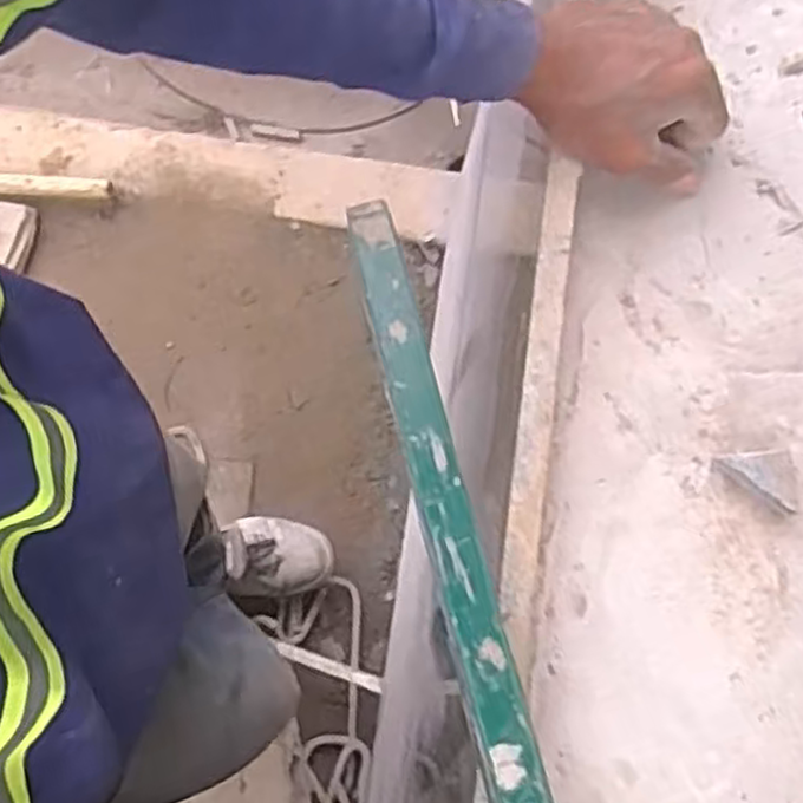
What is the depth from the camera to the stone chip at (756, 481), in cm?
47.2
